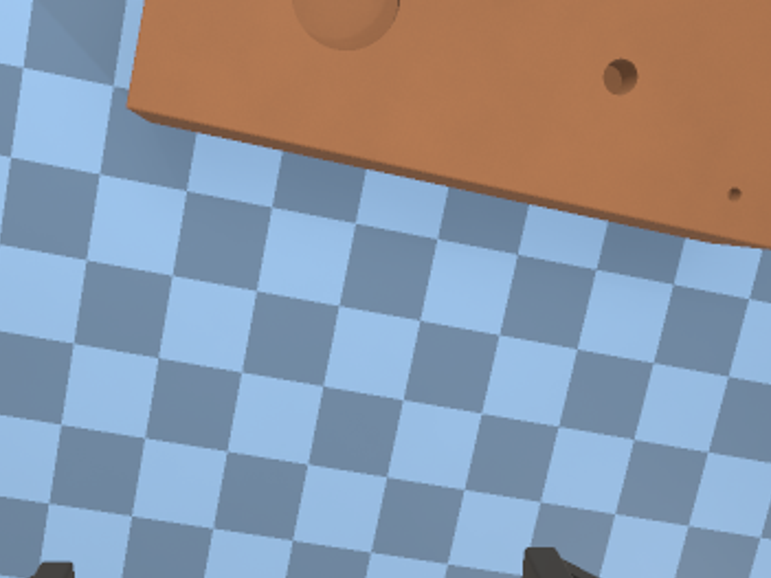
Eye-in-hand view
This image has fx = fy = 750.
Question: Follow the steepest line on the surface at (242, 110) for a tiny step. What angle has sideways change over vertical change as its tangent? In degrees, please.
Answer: 90

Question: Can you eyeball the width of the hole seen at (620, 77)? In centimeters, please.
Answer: 1

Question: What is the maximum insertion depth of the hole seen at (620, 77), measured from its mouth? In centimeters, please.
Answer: 1

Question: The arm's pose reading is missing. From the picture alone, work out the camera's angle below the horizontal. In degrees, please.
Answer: 78

